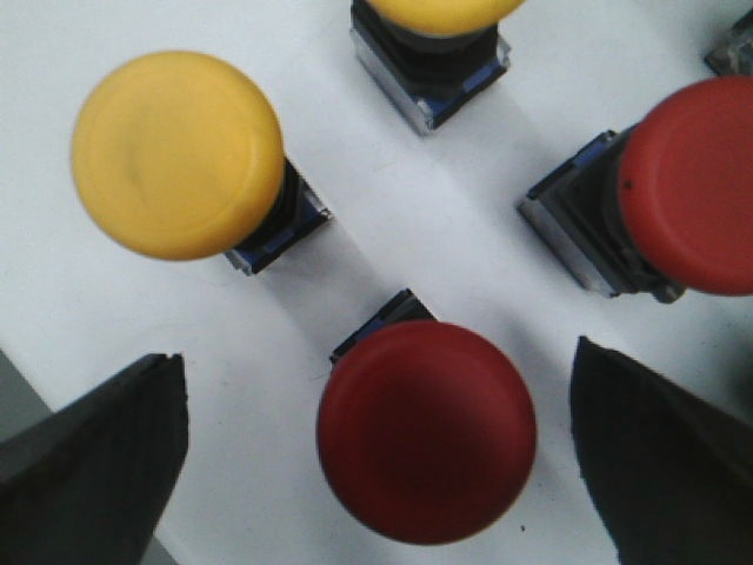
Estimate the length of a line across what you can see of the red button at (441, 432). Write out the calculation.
Actual size: about 3.7 cm
Edge pixels: (318, 432), (534, 432)
Size in pixels = 534 - 318 = 216 px
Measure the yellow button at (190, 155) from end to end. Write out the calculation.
Actual size: about 3.7 cm
Edge pixels: (72, 155), (284, 155)
Size in pixels = 284 - 72 = 212 px
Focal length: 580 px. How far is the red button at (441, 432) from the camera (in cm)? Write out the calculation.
Distance from the camera = focal length * actual size / size in pixels = 580 * 3.7 / 216 = 9.9 cm
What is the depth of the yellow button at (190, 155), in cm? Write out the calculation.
Distance from the camera = focal length * actual size / size in pixels = 580 * 3.7 / 212 = 10.1 cm
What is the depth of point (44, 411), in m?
0.17
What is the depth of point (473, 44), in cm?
13.3
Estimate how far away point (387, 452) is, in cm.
9.8
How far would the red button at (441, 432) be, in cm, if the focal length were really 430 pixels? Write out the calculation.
Distance from the camera = focal length * actual size / size in pixels = 430 * 3.7 / 216 = 7.4 cm
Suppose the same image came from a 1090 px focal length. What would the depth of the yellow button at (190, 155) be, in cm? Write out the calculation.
Distance from the camera = focal length * actual size / size in pixels = 1090 * 3.7 / 212 = 19.0 cm
